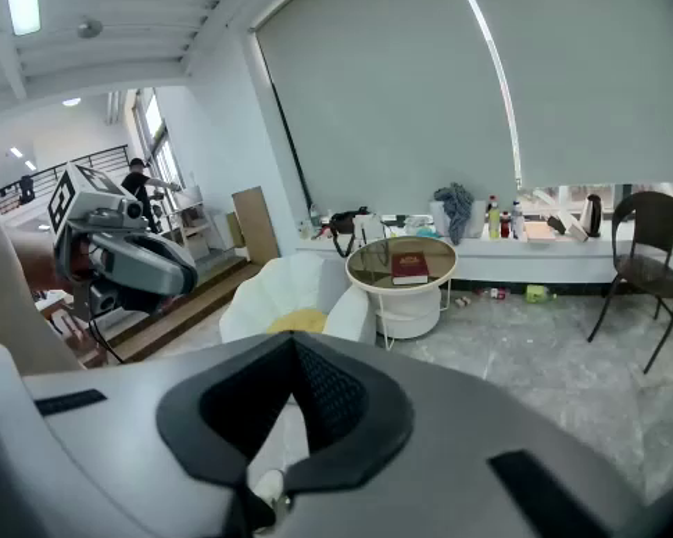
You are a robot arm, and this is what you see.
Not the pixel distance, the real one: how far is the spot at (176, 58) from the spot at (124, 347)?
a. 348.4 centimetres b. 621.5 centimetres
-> a
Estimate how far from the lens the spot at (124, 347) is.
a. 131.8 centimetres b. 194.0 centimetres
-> a
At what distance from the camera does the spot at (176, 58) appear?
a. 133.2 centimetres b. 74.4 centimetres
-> a
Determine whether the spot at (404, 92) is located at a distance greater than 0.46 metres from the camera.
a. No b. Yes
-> b
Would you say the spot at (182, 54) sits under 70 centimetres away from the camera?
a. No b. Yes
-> a
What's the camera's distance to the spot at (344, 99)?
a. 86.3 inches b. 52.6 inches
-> b
